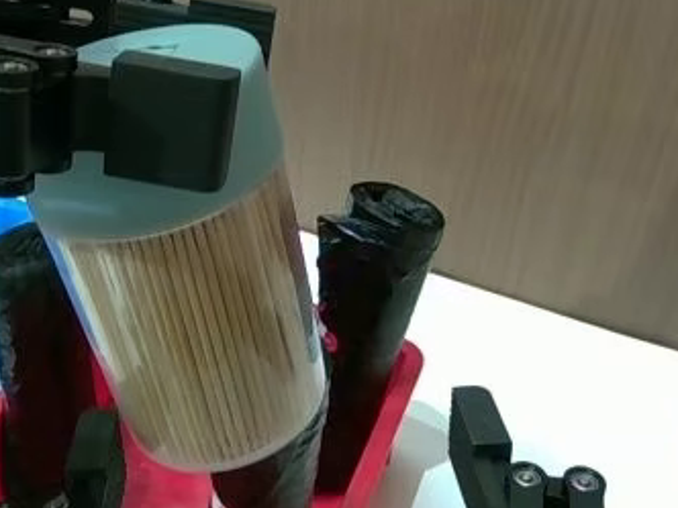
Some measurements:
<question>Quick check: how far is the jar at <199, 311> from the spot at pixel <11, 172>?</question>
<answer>0.051 m</answer>
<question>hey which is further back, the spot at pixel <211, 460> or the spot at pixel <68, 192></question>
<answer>the spot at pixel <211, 460></answer>
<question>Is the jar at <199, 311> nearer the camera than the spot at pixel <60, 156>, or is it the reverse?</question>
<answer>the spot at pixel <60, 156></answer>
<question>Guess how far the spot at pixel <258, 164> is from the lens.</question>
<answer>0.150 m</answer>
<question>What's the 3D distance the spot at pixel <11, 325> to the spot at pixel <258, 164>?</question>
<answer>0.204 m</answer>
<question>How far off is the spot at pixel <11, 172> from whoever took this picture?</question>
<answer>0.119 m</answer>
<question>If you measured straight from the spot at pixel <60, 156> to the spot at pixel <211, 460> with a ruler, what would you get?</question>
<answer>0.078 m</answer>
